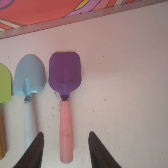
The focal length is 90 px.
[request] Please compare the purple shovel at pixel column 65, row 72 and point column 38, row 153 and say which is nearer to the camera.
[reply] Point column 38, row 153
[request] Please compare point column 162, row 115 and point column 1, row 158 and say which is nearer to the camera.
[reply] Point column 1, row 158
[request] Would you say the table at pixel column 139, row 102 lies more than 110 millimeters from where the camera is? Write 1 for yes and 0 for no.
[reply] 1
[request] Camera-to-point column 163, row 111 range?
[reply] 224 millimeters
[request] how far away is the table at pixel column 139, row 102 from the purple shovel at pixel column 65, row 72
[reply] 162 millimeters
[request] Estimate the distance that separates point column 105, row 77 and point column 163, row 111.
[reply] 130 millimeters
